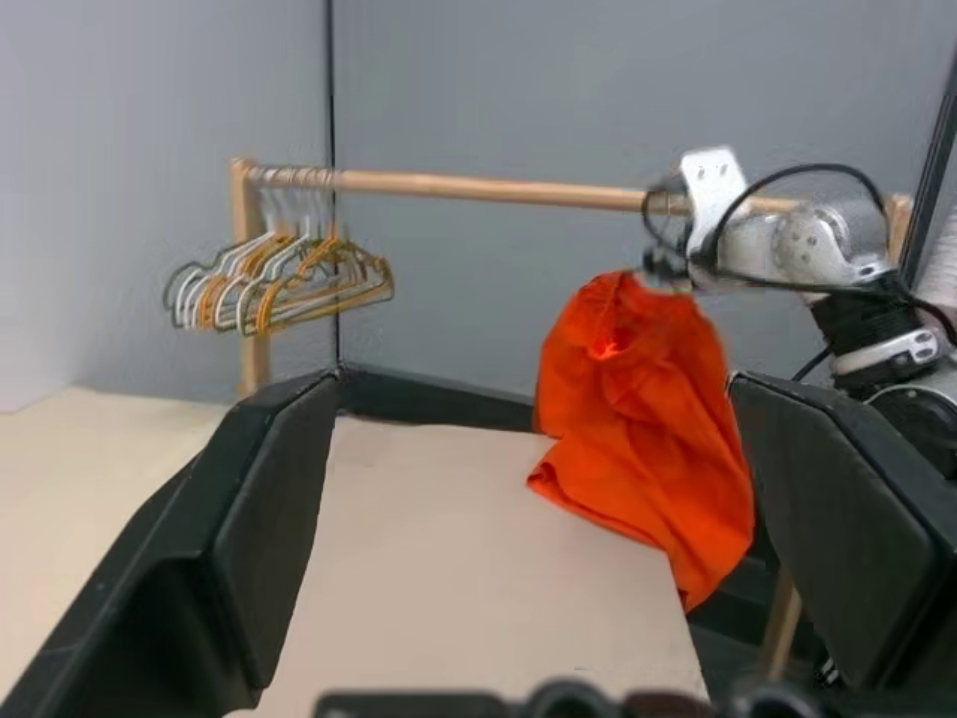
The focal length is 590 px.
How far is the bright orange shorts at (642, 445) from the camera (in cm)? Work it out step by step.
Physical size ≈ 21.0 cm
Edges: (585, 518), (721, 346)
Size in the image = √((721 - 585)² + (518 - 346)²) = 219 px
Distance = focal length · physical size / size in the image = 590 · 21.0 / 219 = 56.6 cm
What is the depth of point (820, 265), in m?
0.39
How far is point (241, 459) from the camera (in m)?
0.07
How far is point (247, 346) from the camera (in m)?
0.77
